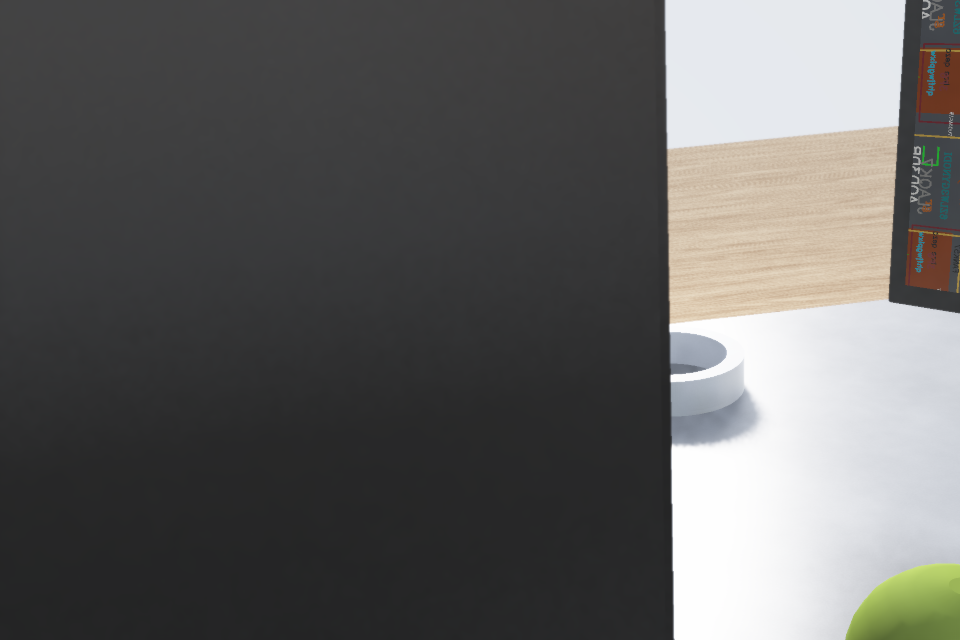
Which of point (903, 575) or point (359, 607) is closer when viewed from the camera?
point (359, 607)

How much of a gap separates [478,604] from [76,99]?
0.137 metres

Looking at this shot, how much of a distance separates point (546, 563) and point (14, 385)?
120mm

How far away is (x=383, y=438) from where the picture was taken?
0.768 feet

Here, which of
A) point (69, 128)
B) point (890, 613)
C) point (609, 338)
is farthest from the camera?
point (890, 613)

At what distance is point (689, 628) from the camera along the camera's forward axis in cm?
49.5

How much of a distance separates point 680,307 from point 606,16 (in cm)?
307.0

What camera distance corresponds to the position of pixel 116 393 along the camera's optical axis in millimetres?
222

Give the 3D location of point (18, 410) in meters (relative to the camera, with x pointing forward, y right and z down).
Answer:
(0.220, -0.092, 0.018)

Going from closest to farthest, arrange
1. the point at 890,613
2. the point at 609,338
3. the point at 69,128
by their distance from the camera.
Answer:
the point at 69,128, the point at 609,338, the point at 890,613

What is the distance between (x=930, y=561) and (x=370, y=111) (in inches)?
16.82

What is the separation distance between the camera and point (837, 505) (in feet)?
1.919

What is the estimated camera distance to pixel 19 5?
19.5cm

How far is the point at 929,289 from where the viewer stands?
0.601 metres

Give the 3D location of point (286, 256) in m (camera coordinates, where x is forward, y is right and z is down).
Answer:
(0.218, -0.038, -0.013)

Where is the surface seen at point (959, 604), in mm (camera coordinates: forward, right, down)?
(380, 165, 98)

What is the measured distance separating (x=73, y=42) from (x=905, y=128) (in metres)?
0.488

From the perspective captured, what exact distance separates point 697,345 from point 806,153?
4.502 metres

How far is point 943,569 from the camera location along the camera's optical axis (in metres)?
0.401

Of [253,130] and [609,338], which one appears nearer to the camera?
[253,130]

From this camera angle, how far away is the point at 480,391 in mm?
234

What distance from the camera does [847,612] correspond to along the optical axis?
1.634 feet

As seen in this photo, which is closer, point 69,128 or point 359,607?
point 69,128
